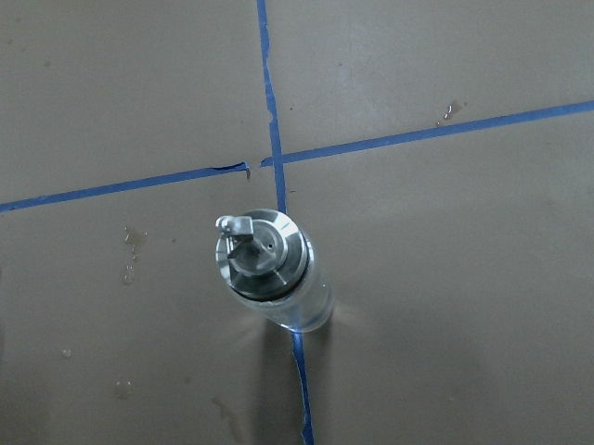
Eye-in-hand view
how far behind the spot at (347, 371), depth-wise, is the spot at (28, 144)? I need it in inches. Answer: 4.8 inches
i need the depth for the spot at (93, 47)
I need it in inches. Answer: 20.7 inches
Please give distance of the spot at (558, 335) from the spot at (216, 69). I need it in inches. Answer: 17.0 inches
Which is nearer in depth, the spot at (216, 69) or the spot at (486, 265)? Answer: the spot at (486, 265)
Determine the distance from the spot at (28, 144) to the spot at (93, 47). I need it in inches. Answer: 5.6 inches
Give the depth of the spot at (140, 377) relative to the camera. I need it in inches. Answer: 15.4 inches
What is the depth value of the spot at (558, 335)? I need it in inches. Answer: 14.1 inches
